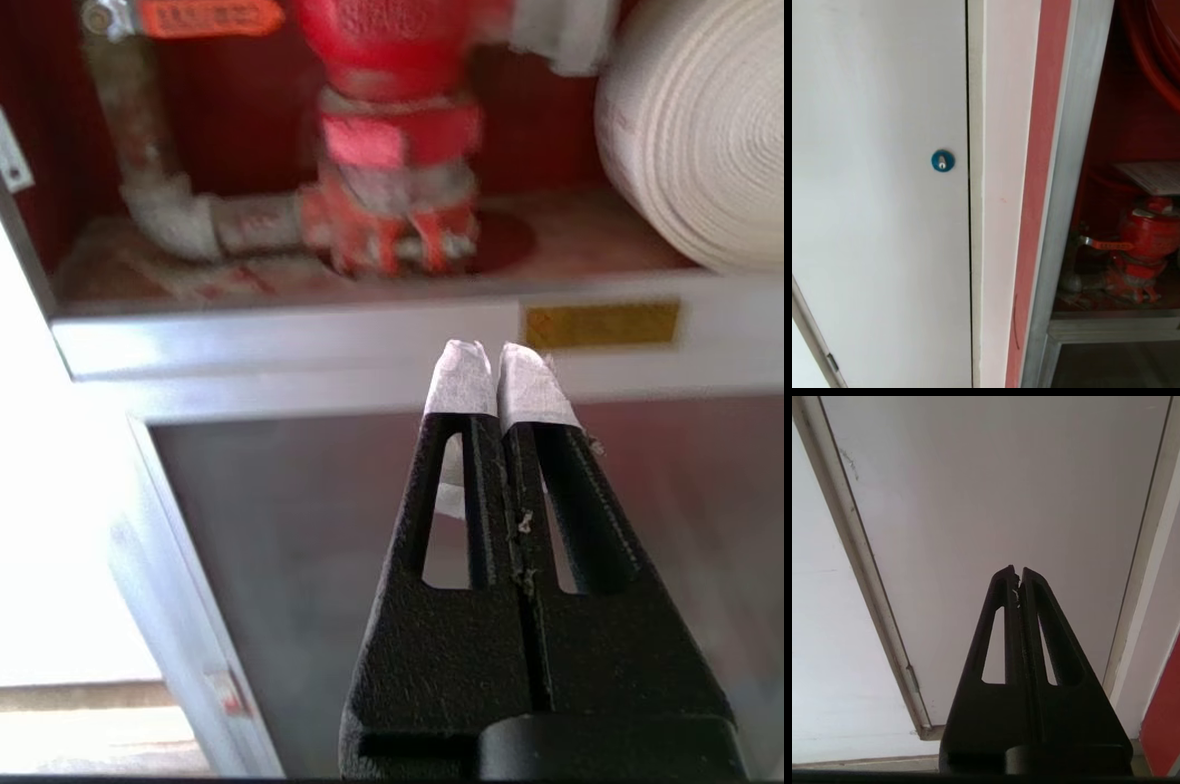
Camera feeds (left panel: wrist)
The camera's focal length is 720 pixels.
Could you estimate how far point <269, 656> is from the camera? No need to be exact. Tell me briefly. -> Point <269, 656> is at a depth of 25 inches.
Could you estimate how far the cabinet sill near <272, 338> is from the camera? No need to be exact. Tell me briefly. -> The cabinet sill near <272, 338> is at a depth of 17 inches.
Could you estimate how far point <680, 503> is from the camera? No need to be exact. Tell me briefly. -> Point <680, 503> is at a depth of 20 inches.
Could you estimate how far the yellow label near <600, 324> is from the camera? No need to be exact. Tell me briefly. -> The yellow label near <600, 324> is at a depth of 16 inches.
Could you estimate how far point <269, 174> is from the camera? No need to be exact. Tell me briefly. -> Point <269, 174> is at a depth of 21 inches.
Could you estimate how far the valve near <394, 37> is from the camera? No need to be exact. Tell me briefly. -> The valve near <394, 37> is at a depth of 14 inches.
